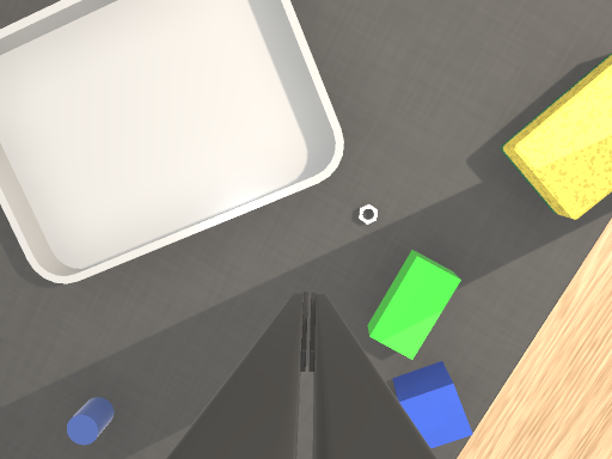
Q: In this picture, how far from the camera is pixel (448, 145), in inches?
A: 15.5
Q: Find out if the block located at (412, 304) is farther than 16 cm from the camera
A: Yes.
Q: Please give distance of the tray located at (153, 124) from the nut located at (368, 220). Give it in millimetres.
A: 175
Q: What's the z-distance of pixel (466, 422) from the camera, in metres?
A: 0.382
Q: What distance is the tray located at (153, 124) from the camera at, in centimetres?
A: 40.2
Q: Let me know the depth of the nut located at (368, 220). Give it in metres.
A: 0.399
